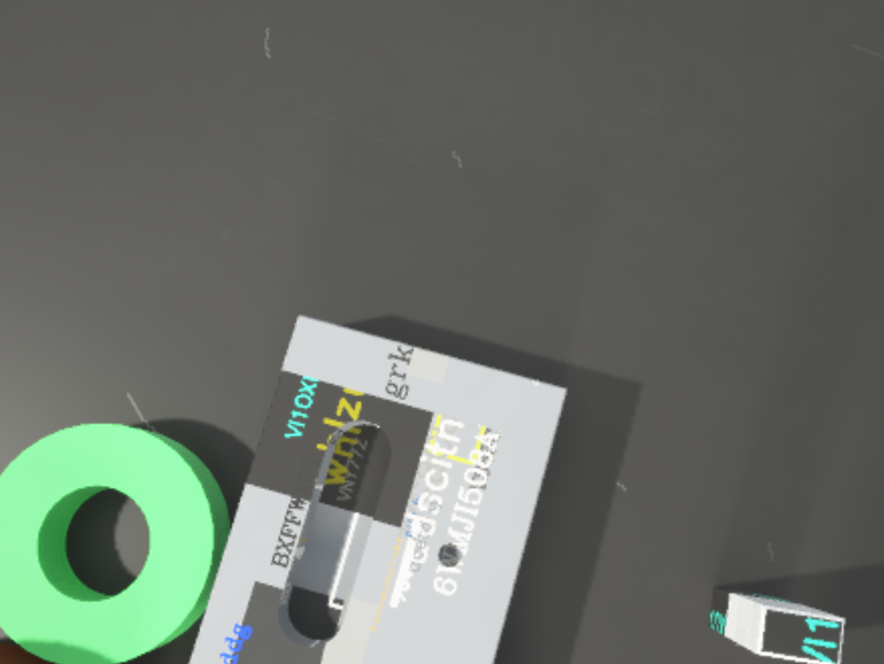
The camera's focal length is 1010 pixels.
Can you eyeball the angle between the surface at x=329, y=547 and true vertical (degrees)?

90 degrees

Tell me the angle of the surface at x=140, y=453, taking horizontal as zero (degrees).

0 degrees

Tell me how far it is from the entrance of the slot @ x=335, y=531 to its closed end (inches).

0.5 inches

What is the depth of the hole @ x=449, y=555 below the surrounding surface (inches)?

0.2 inches

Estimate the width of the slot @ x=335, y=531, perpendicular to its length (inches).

0.7 inches

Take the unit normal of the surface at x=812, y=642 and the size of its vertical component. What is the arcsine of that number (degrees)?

90 degrees

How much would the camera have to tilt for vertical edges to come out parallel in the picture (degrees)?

80 degrees

